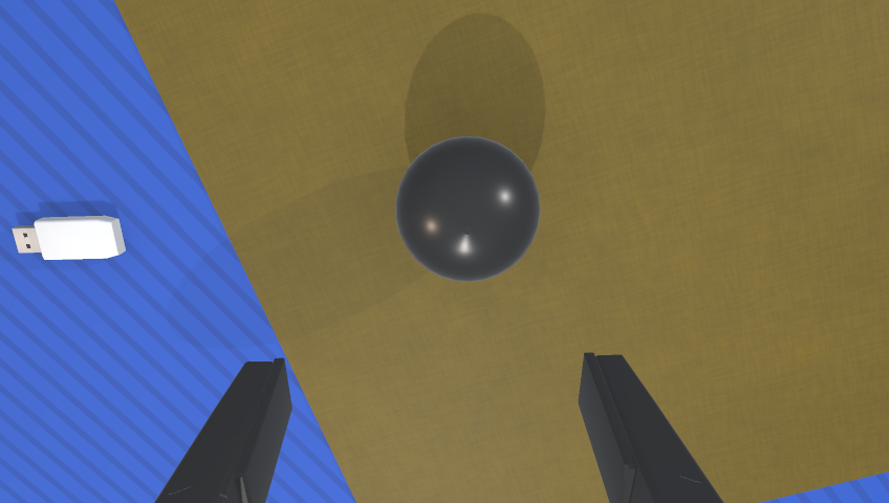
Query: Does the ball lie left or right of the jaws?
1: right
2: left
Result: 1
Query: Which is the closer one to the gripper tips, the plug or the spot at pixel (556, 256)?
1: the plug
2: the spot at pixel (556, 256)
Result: 2
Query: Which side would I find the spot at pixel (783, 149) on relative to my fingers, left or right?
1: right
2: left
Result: 1
